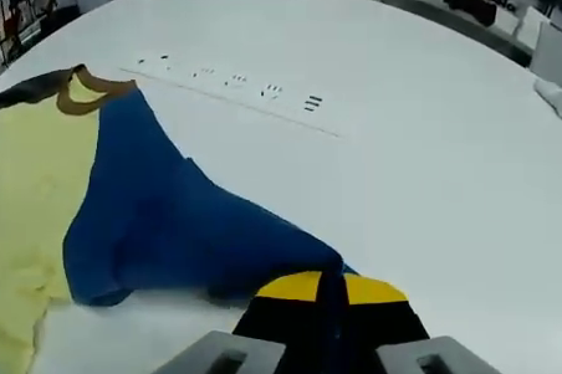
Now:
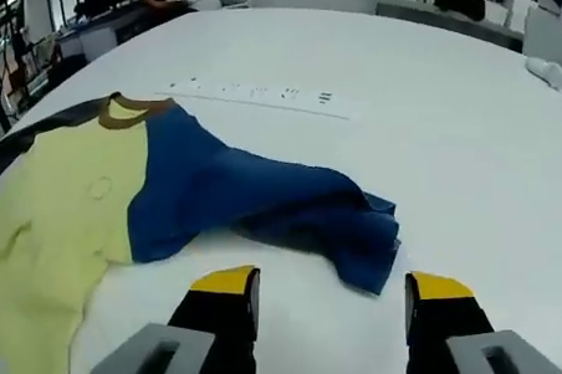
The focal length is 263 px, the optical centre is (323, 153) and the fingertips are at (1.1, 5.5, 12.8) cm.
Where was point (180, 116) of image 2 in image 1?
[139, 106]
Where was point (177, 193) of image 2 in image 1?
[118, 218]
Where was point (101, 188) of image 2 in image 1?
[46, 190]
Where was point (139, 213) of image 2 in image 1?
[78, 238]
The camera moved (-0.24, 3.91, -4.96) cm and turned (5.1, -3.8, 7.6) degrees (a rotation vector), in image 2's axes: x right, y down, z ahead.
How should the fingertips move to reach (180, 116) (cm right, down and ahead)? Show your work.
Same point in image 1: (139, 106)
Lens distortion: large, but it mostly cancels out here
With the camera's turn undone = (139, 106) rotated by (-5.1, 3.8, -7.6) degrees = (162, 154)
Parallax in y = 154 − 116 = 38 px
Pixels from centre = 154 − 153 = 1 px
Depth = (focal length × move down − pixels from centre × move ahead) / parallax = (263 × 3.91 − 1 × (-4.96)) / 38 = (1028.33 − (-4.96)) / 38 = 1033.29 / 38 = 27.2 cm
Right of the camera ≈ -16.7 cm
Down from the camera ≈ -4.3 cm
Offset = (right, down, depth) − fingertips = (-16.7, -4.3, 27.2) − (1.1, 5.5, 12.8) = (-17.8, -9.8, 14.4) cm
Would closing now pinch that exact spot? no
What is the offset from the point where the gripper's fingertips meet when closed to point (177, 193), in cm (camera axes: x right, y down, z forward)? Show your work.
Same point in image 1: (118, 218)
Lens distortion: too large to triangulate
Depth by eye ≈ 18.2 cm
Right of the camera ≈ -11.5 cm
Down from the camera ≈ 3.1 cm
Offset = (right, down, depth) − fingertips = (-11.5, 3.1, 18.2) − (1.1, 5.5, 12.8) = (-12.6, -2.4, 5.4) cm
Would closing now pinch that exact spot? no
